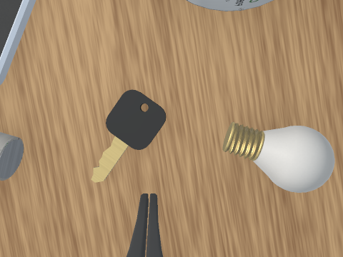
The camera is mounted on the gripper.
1. What's the depth to the key located at (129, 129)? Measure in inches. Just the number.
5.8
2. Quick one: depth of pixel (89, 134)? Measure in inches. Just the number.
5.9
3. what depth is pixel (141, 78) at
Measure in inches. Just the number.
5.8
4. depth of pixel (91, 138)
Measure in inches. Just the number.
5.9
5. Guess how far pixel (168, 104) is from the lens. Measure in inches. Just the number.
5.8
6. Tell me how far into the scene the bulb located at (285, 154) sits, measured from the camera. Measure in inches. Just the number.
4.8
7. Tell me if pixel (44, 177) is nearer to the camera than 3.8 inches.
no
8. Tell me the distance from the camera to pixel (6, 159). Measure in inches. Just the number.
5.5
